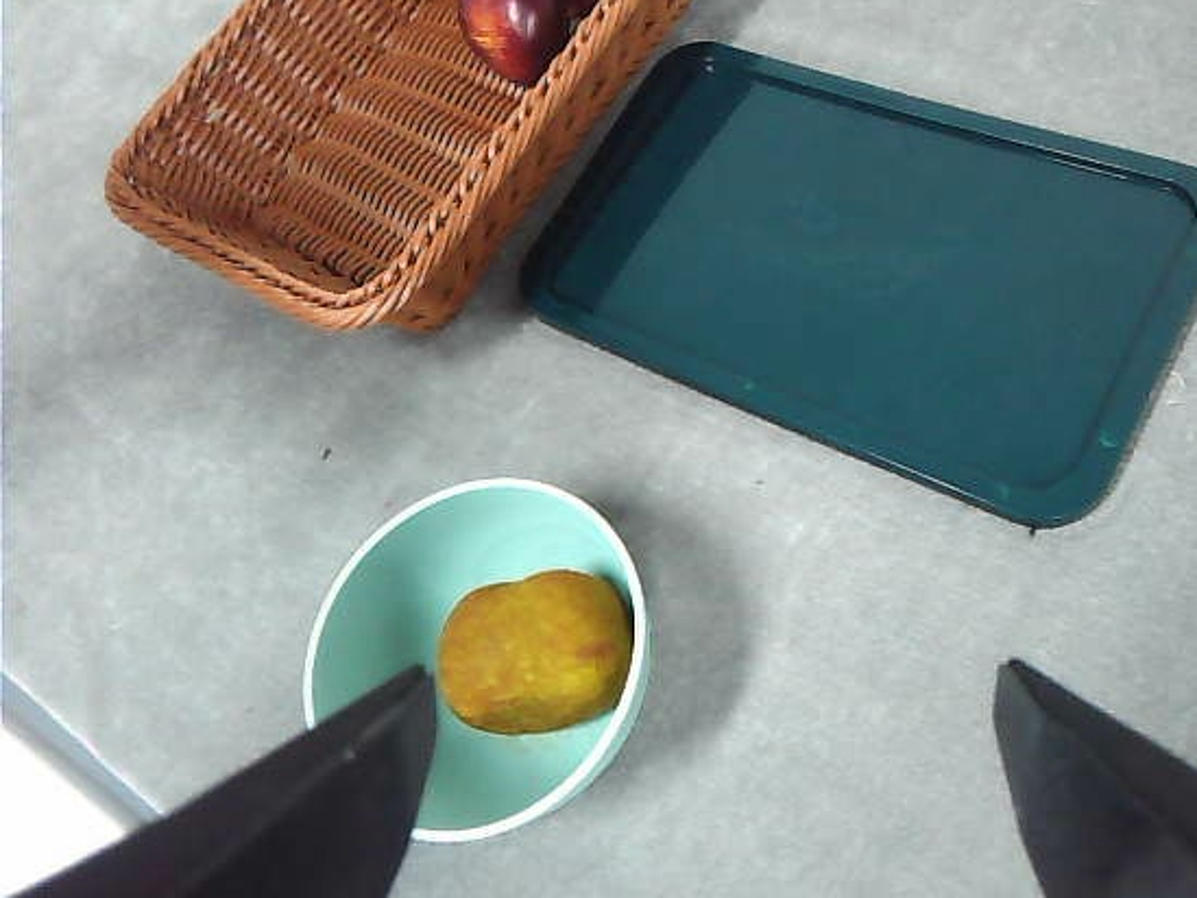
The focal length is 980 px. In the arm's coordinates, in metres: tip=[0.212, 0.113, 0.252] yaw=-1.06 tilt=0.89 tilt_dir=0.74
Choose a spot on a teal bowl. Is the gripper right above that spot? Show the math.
Teal bowl: pixel (371, 596)
Spot straight below the gripper: (902, 876)
Gap right in the picture ~ -0.176 m
Gap up in the picture ~ 0.089 m
Picture right, in the arm's axes = (cos(yaw), sin(yaw)) = (cos(-1.06), sin(-1.06)) = (0.489, -0.872)
Picture up, in the arm's axes = (-sin(yaw), cos(yaw)) = (0.872, 0.489)
Move = gap right * picture right + gap up * picture up = -0.176 * (0.489, -0.872) + 0.089 * (0.872, 0.489) = (-0.008, 0.197) m
Goal = tip + move = (0.212, 0.113) + (-0.008, 0.197) = (0.204, 0.310) m
Distance to move = sqrt((-0.008)**2 + 0.197**2) = 0.197 m
Lined up (within 0.02 m)? 0.197 >= 0.02, so no
